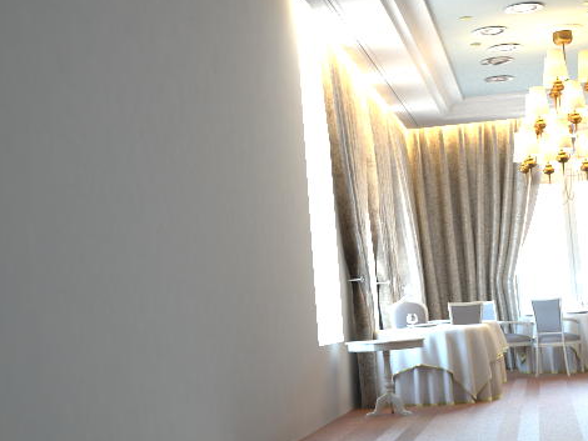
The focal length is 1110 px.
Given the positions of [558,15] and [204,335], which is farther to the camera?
[558,15]

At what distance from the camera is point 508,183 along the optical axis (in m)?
18.2

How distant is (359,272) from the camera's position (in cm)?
1280

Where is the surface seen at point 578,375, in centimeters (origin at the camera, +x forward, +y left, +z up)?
(1551, -394, -214)

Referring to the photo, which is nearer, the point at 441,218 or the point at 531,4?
the point at 531,4

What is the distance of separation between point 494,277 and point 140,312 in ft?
41.7

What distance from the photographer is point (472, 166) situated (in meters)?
18.6

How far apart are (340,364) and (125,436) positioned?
6378mm

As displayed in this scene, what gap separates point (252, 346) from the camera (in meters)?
8.40

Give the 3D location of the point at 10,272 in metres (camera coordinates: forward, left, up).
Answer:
(4.64, 1.19, -0.22)

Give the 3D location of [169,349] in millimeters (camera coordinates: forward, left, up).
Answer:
(6545, 733, -757)

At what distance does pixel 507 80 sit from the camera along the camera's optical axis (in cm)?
1628

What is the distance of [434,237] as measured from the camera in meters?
18.7

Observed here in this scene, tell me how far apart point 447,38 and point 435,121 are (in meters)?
4.62

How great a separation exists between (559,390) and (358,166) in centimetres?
355

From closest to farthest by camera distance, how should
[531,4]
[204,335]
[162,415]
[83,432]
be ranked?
[83,432] → [162,415] → [204,335] → [531,4]

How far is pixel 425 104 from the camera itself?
53.9 ft

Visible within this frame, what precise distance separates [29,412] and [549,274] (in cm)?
2113

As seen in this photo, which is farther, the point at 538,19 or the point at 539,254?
the point at 539,254

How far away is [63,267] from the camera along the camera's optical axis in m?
5.16

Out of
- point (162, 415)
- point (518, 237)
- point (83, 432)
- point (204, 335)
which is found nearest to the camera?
point (83, 432)

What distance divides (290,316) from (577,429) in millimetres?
2575

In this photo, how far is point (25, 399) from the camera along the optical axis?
4.69 meters
